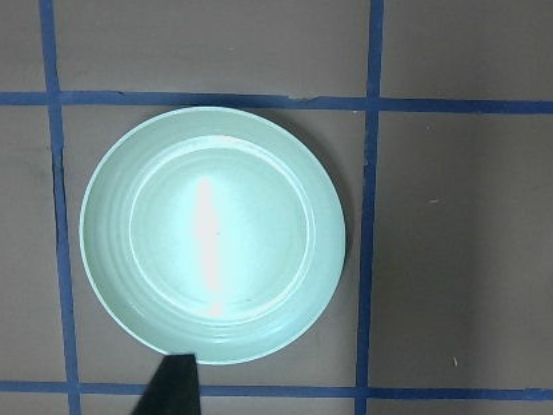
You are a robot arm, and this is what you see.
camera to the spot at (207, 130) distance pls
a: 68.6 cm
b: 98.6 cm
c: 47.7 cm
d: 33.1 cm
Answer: c
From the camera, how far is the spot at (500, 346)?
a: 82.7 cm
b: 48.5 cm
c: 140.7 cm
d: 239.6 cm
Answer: b
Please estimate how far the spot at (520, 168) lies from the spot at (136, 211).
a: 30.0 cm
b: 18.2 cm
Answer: a
